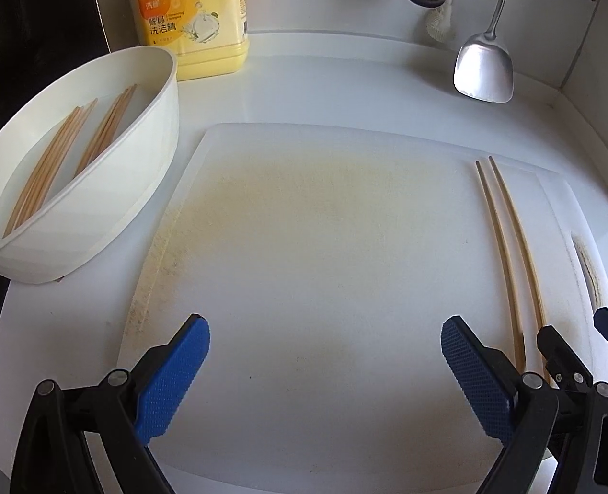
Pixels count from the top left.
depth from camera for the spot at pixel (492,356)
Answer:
Around 7.3cm.
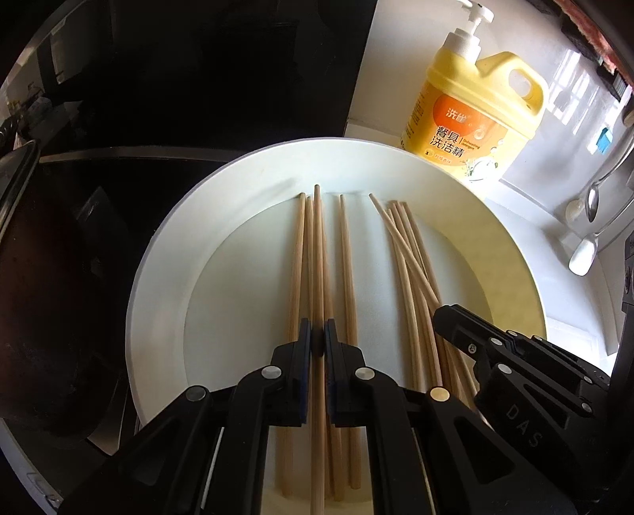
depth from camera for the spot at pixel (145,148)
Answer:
Around 26.0cm.
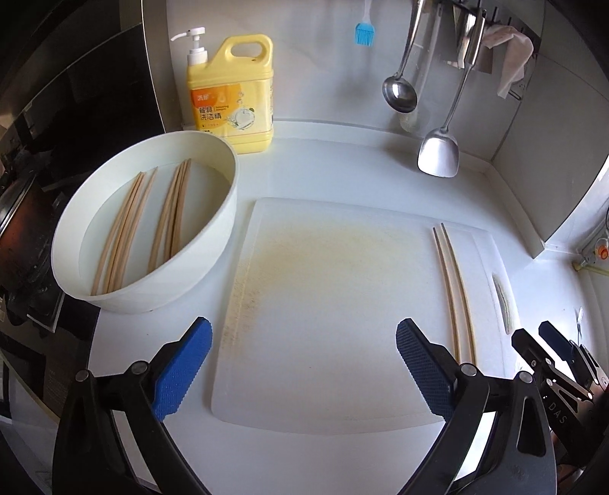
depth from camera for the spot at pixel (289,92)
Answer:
Around 35.9cm.
